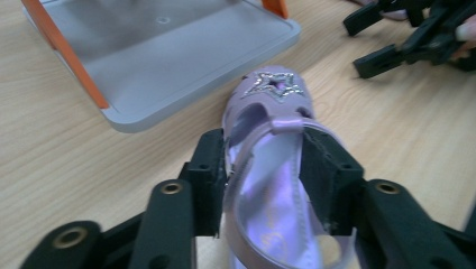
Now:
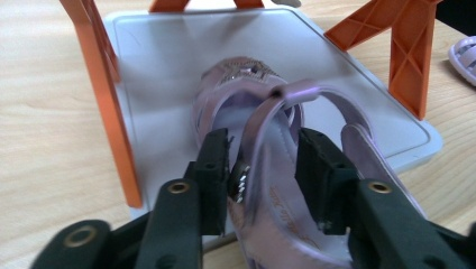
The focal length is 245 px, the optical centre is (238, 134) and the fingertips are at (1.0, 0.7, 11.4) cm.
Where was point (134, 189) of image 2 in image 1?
[99, 96]
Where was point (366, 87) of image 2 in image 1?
[248, 9]
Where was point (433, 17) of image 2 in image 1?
out of view
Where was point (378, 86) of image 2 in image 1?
[256, 6]
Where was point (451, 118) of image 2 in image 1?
[310, 15]
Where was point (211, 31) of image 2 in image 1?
out of view
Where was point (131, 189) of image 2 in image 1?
[96, 95]
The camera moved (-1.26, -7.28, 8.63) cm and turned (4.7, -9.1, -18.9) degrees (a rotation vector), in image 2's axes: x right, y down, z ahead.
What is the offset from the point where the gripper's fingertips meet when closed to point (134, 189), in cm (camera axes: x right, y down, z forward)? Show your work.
Same point in image 1: (99, 96)
Lens distortion: small
With the camera's turn undone = (99, 96) rotated by (-4.7, 9.1, 18.9) degrees = (162, 85)
Parallax in y = 85 - 189 = -104 px
Pixels from centre = 85 - 134 = -49 px
Depth = (focal length · move down - pixels from centre · move ahead) / parallax = (245 · (-7.28) - (-49) · 8.63) / (-104) = (-1783.6 - (-422.87)) / (-104) = -1360.73 / (-104) = 13.1 cm
Right of the camera = (x - centre x) · depth / focal length = (134 - 238) · 13.1 / 245 = -5.6 cm
Down from the camera = (y - centre y) · depth / focal length = (189 - 134) · 13.1 / 245 = 2.9 cm
Offset = (right, down, depth) - fingertips = (-5.6, 2.9, 13.1) - (1.0, 0.7, 11.4) = (-6.6, 2.2, 1.7) cm
Is that point where the fingertips would close? no
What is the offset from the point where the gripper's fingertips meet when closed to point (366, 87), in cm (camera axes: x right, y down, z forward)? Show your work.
Same point in image 1: (248, 9)
Lens distortion: small
With the camera's turn undone = (248, 9) rotated by (-4.7, 9.1, 18.9) degrees = (323, 46)
Parallax in x = 323 - 366 = -43 px
Pixels from centre = 323 - 238 = 85 px
Depth = (focal length · move right - pixels from centre · move ahead) / parallax = (245 · (-1.26) - 85 · 8.63) / (-43) = (-308.7 - 733.55) / (-43) = -1042.25 / (-43) = 24.2 cm
Right of the camera ≈ 12.8 cm
Down from the camera ≈ -4.7 cm
Offset = (right, down, depth) - fingertips = (12.8, -4.7, 24.2) - (1.0, 0.7, 11.4) = (11.8, -5.4, 12.8) cm
Is that point where the fingertips would close? no
